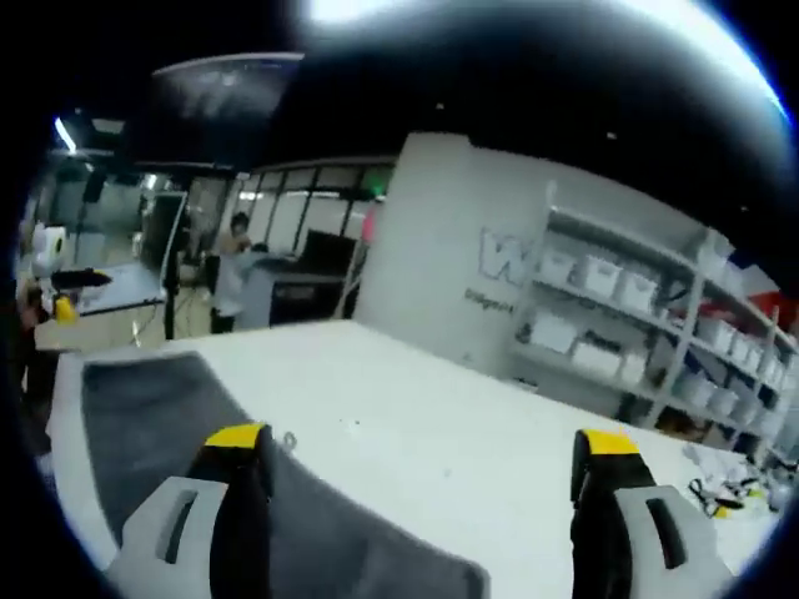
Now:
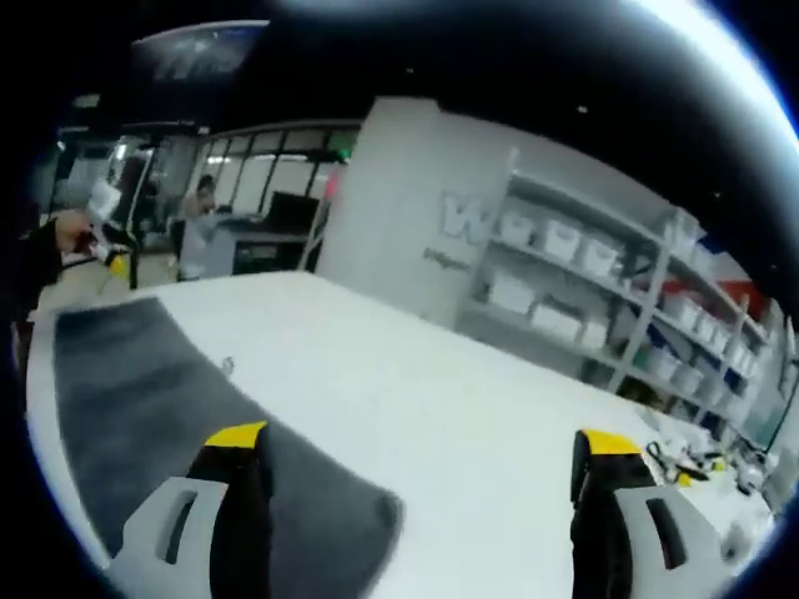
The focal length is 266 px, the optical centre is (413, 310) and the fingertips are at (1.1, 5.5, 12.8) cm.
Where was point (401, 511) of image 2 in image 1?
[486, 578]
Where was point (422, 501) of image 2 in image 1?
[488, 561]
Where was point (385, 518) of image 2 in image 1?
[472, 587]
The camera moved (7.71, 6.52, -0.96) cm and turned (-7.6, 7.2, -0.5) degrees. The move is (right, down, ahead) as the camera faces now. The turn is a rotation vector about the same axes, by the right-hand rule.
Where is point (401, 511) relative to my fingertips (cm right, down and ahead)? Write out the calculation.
In image 1: (486, 578)
Lens distortion: too large to triangulate
Depth by eye ≈ 24.1 cm
Right of the camera ≈ -1.4 cm
Down from the camera ≈ 23.1 cm
Offset = (right, down, depth) - fingertips = (-1.4, 23.1, 24.1) - (1.1, 5.5, 12.8) = (-2.5, 17.6, 11.3) cm
Is that point where the fingertips would close? no
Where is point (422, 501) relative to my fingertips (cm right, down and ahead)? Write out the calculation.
In image 1: (488, 561)
Lens distortion: too large to triangulate
Depth by eye ≈ 26.9 cm
Right of the camera ≈ 1.1 cm
Down from the camera ≈ 23.8 cm
Offset = (right, down, depth) - fingertips = (1.1, 23.8, 26.9) - (1.1, 5.5, 12.8) = (0.0, 18.3, 14.1) cm
Is that point where the fingertips would close? no
